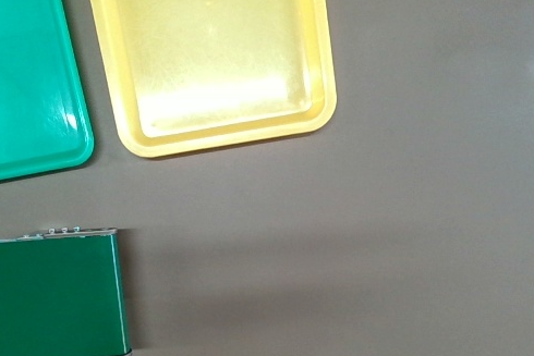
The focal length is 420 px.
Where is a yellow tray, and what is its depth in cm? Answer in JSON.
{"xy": [217, 62], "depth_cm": 51.1}
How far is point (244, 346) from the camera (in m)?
0.58
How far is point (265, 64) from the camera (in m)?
0.51
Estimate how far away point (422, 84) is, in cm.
51.5
